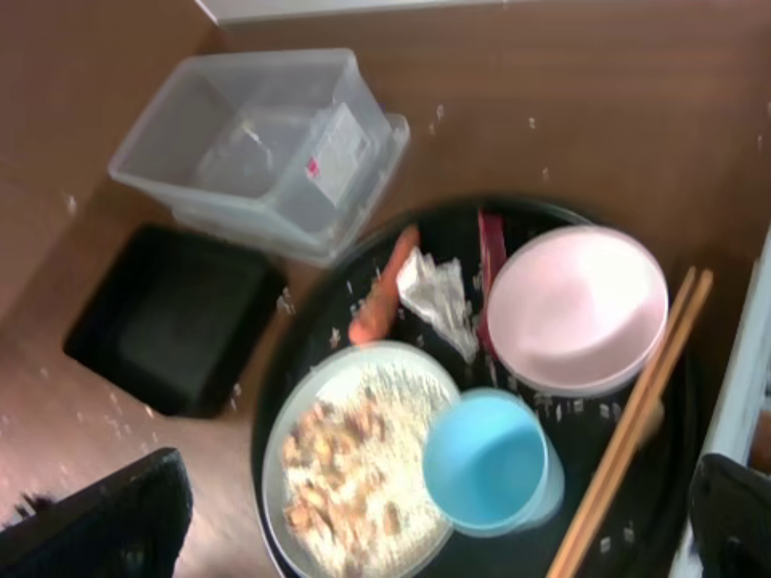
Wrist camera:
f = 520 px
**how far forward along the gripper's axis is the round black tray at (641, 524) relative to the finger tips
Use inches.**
Approx. 6.2 inches.

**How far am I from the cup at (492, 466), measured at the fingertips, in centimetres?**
Approx. 27.4 centimetres.

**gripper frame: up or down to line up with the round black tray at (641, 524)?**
Down.

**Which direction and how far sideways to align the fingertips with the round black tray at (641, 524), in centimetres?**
12.7 centimetres to the right.

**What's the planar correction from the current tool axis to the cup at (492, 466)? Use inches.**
1.5 inches to the right; 7.3 inches down.

